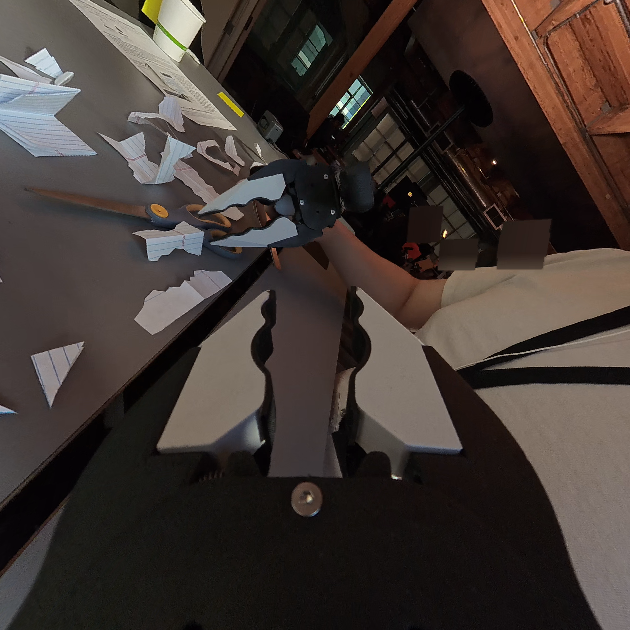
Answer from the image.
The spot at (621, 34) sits 2466 mm from the camera.
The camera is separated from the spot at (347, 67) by 3257 mm.
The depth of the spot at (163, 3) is 586 mm.
